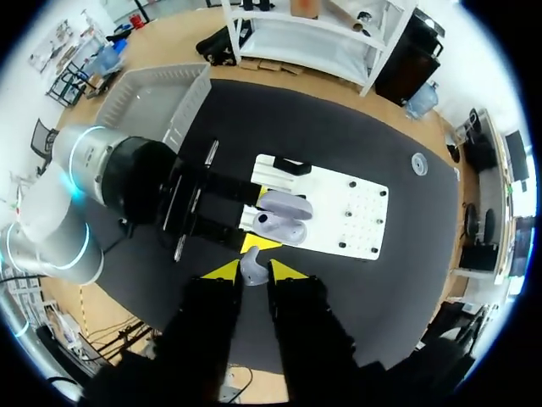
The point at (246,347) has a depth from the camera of 29.0 centimetres.
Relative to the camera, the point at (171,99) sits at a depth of 39.8 centimetres.
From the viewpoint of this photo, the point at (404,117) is 112.9 centimetres away.
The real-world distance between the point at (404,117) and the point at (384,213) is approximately 154.7 centimetres.
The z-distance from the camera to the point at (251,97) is 37.8 centimetres.
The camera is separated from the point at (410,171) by 33.4 centimetres.
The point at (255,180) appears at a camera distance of 33.8 centimetres.
